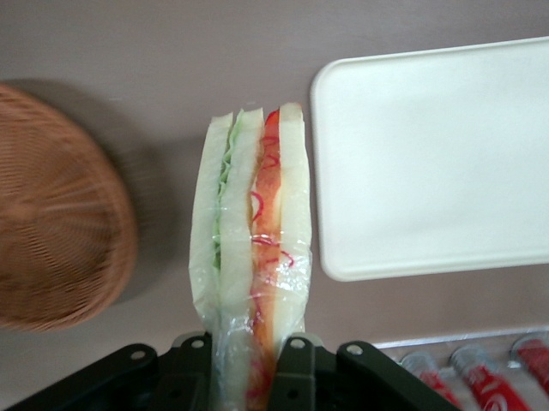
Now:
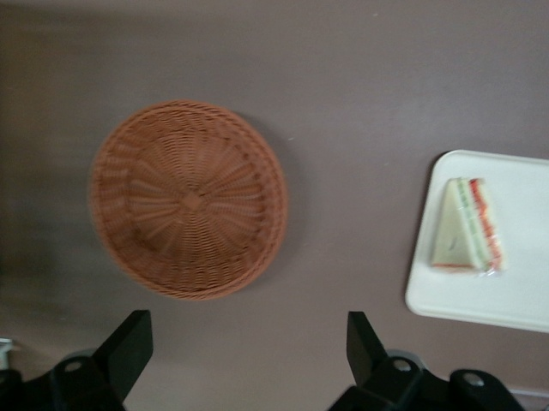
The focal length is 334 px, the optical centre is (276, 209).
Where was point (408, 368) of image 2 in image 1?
on the gripper
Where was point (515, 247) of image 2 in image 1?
[444, 173]
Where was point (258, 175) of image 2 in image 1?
[82, 160]
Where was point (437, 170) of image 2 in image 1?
[317, 96]
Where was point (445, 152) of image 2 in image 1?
[322, 67]
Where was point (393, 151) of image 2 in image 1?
[253, 84]
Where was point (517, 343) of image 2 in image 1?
[468, 285]
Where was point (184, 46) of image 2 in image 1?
out of view
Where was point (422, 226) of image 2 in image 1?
[319, 175]
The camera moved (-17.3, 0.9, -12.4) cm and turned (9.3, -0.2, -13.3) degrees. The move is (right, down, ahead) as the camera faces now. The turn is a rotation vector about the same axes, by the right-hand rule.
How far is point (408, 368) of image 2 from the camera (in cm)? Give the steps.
In image 1: it moves with the camera, so can't triangulate
Depth by eye ≈ 10.2 cm
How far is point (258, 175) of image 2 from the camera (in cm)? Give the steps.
In image 1: (82, 160)
Lens distortion: small
With the camera's turn undone = (82, 160) rotated by (-9.3, 0.2, 13.3) degrees = (97, 172)
Disparity in x = 97 - 258 = -161 px
Pixels from centre = 97 - 276 = -179 px
Depth = (focal length × move right - pixels from centre × move ahead) / disparity = (334 × (-17.3) - (-179) × (-12.4)) / (-161) = (-5778.2 - 2219.6) / (-161) = -7997.8 / (-161) = 49.7 cm
